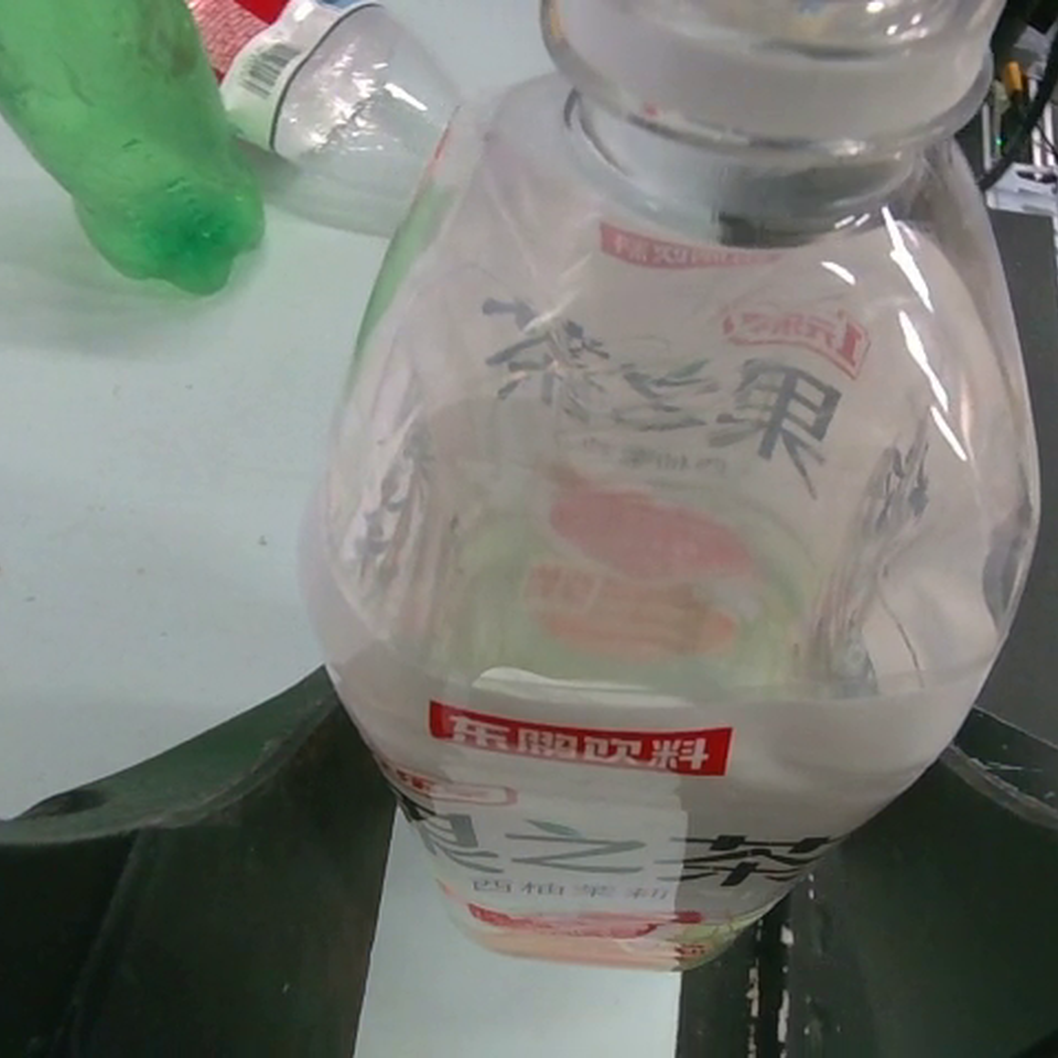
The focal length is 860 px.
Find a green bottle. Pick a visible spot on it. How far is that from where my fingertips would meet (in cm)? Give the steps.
Where the fingertips would meet: at (618, 638), depth ≈ 14.9 cm
Green bottle: at (104, 82), depth ≈ 23.5 cm
Ahead = object depth − fingertip depth = 23.5 − 14.9 = 8.6 cm
Right of the fingertips ≈ -14.3 cm
Down from the fingertips ≈ -14.3 cm
Straight-line distance = √(ahead² + right² + down²) = √(8.6² + (-14.3)² + (-14.3)²) = 22.0 cm
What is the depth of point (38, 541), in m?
0.294
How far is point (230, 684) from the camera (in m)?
0.290
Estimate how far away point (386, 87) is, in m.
0.332
